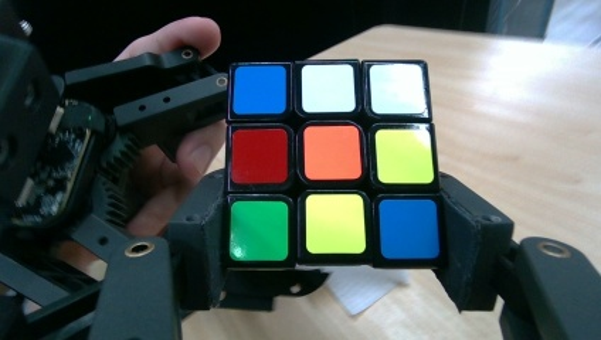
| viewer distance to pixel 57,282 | 9.3cm |
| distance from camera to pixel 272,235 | 8.1cm |
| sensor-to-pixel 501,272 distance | 6.8cm |
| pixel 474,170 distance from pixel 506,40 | 29.5cm |
